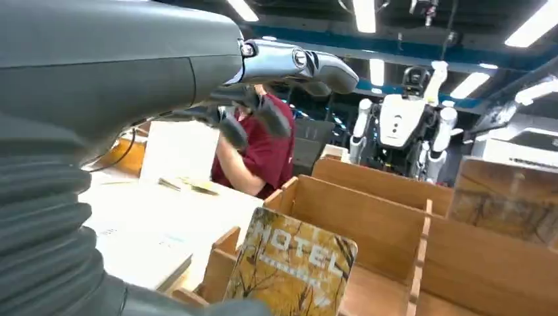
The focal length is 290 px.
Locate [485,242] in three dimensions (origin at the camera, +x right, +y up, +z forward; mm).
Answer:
(126, -50, 172)

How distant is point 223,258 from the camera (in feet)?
0.50

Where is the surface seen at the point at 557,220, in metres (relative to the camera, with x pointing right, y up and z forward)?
(0.146, -0.032, 0.149)

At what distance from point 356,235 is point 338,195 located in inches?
1.22

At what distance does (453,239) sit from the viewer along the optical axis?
17.9cm

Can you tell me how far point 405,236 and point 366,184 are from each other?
0.169 ft

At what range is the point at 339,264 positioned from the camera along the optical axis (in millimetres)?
123

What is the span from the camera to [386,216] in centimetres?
19.6

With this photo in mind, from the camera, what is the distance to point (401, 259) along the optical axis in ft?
0.63

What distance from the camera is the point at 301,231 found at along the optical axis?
0.13 m

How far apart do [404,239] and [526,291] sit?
68 mm

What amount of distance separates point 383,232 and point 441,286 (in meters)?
0.05

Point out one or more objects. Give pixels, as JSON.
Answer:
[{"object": "yellow-brown card", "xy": [293, 270]}]

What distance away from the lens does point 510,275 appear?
16.7 cm

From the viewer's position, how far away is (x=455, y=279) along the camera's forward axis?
18.0cm
